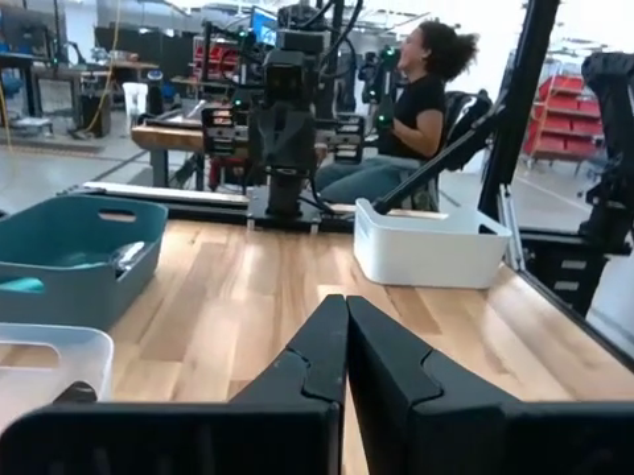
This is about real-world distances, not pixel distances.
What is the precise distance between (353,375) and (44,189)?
3.810 meters

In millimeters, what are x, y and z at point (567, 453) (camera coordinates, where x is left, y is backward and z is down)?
(-21, -36, 18)

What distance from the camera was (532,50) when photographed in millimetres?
661

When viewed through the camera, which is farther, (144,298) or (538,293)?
(538,293)

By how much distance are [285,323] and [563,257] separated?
57.8cm

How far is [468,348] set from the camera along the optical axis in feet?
1.467

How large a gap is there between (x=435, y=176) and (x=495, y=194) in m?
0.110

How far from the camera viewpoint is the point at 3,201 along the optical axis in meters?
2.941

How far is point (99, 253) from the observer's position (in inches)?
21.21

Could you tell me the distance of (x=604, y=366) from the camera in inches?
17.43

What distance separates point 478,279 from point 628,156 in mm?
380

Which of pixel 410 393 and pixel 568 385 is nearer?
pixel 410 393

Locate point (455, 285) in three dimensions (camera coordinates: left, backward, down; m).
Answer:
(-0.185, -0.576, 0.065)

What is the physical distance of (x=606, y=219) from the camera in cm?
76.3

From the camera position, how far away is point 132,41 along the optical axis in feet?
14.871

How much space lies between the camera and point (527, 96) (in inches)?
26.91

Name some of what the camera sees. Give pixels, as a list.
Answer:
- person (419,91)

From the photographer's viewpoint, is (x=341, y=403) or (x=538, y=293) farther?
(x=538, y=293)
